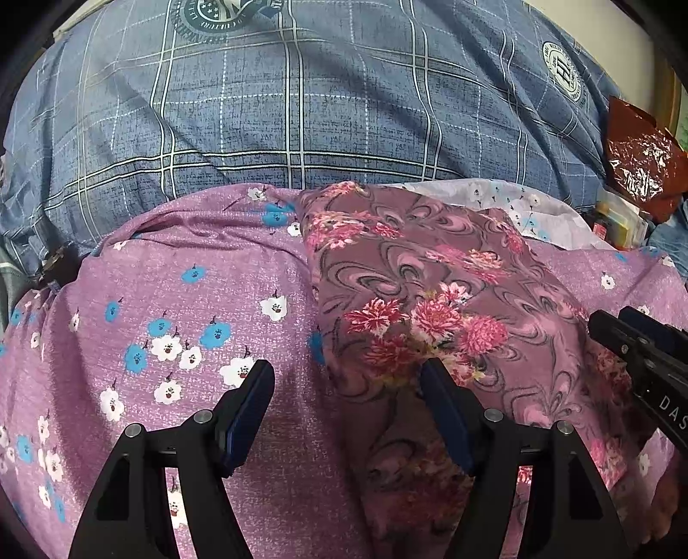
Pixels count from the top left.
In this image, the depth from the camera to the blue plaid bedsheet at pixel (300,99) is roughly 0.24 m.
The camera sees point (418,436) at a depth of 0.10 m.
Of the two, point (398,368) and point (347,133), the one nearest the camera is point (398,368).
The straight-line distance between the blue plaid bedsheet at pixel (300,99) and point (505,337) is 0.30 m.
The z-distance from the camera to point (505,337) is 0.13 m.
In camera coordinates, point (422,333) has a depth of 0.13 m.
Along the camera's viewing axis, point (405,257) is 0.17 m out.
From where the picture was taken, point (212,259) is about 0.24 m away.
